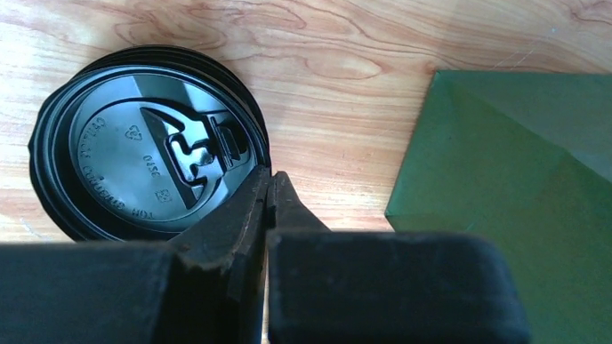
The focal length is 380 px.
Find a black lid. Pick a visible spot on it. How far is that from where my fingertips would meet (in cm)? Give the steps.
Where the fingertips would meet: pixel (269, 174), depth ≈ 14.9 cm
Black lid: pixel (148, 144), depth ≈ 15.7 cm
Forward = object depth − fingertip depth = 15.7 − 14.9 = 0.8 cm
Right of the fingertips ≈ -5.0 cm
Down from the fingertips ≈ -1.1 cm
Straight-line distance = √(forward² + right² + down²) = √(0.8² + (-5.0)² + (-1.1)²) = 5.2 cm
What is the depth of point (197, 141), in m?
0.157
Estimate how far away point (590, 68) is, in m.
0.251
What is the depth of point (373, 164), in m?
0.238
